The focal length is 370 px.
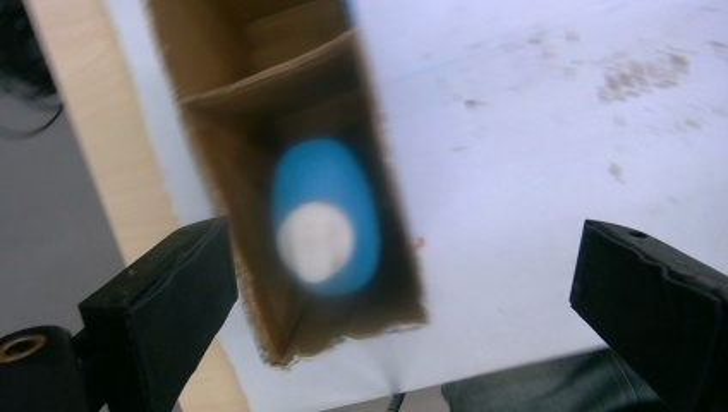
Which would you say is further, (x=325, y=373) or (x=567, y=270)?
(x=325, y=373)

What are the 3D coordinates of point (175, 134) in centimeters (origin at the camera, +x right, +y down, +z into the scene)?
(-18.6, -7.1, 36.7)

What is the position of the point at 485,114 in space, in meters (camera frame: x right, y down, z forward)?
(0.109, -0.084, 0.337)

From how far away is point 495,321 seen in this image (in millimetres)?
362

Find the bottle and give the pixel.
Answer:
(323, 217)

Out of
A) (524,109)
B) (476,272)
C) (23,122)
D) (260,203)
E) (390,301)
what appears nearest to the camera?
(390,301)

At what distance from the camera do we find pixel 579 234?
34.5 centimetres

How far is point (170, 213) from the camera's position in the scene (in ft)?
1.27

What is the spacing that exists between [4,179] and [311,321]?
135.6 centimetres

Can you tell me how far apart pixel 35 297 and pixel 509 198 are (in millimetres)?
1431

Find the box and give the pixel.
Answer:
(260, 103)

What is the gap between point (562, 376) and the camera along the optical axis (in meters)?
0.49

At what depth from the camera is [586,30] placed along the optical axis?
12.70 inches

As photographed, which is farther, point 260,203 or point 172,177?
point 172,177

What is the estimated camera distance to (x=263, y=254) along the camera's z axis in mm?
237

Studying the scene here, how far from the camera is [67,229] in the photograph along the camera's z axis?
1.11 metres

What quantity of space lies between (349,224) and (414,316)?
6.2 centimetres

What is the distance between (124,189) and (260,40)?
21.3cm

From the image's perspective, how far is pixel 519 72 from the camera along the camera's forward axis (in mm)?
331
